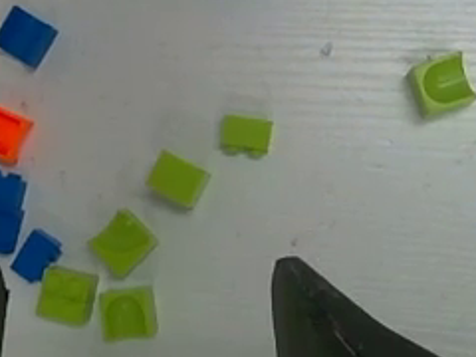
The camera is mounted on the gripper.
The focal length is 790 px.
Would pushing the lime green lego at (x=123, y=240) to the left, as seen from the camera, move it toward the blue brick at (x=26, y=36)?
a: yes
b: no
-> a
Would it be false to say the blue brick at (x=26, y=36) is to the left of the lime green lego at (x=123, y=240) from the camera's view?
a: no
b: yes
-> a
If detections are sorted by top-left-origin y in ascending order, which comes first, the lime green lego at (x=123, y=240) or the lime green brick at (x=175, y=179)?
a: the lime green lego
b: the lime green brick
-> b
